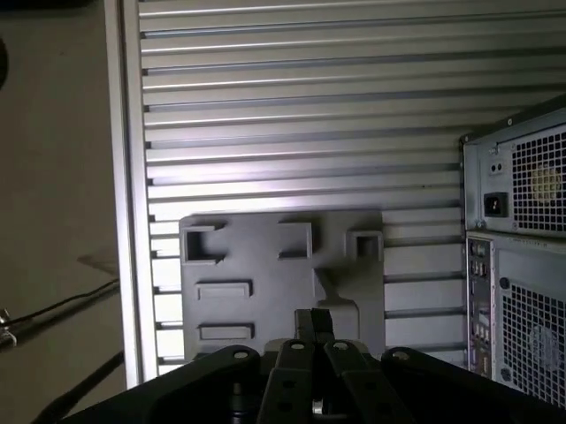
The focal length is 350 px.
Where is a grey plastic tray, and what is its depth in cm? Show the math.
Position in the image: (266, 266)
Edge pixels: (181, 287), (382, 282)
Apparent size = √((382 − 181)² + (287 − 282)²) = 201 px
True size ≈ 21.6 cm
Depth = focal length × true size / apparent size = 350 × 21.6 / 201 = 37.6 cm
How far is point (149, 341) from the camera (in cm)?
38.4
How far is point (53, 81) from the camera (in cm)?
117.1
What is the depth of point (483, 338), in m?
0.339
